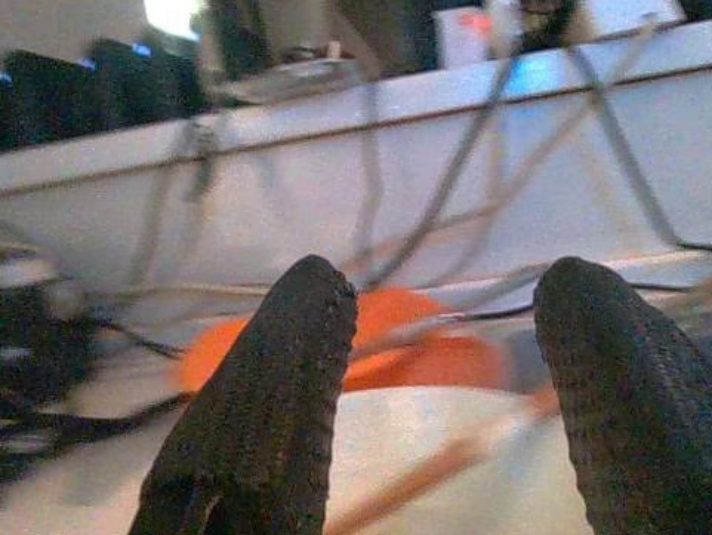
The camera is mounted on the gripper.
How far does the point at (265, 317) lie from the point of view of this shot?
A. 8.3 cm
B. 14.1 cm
A
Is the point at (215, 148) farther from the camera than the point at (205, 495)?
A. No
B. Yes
B
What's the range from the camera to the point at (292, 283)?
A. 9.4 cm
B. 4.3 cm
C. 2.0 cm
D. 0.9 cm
A
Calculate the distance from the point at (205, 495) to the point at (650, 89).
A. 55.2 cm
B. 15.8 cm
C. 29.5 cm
A
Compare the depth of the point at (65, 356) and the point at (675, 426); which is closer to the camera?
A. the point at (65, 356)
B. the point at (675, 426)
B
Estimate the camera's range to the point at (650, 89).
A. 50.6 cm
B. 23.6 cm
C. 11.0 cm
A
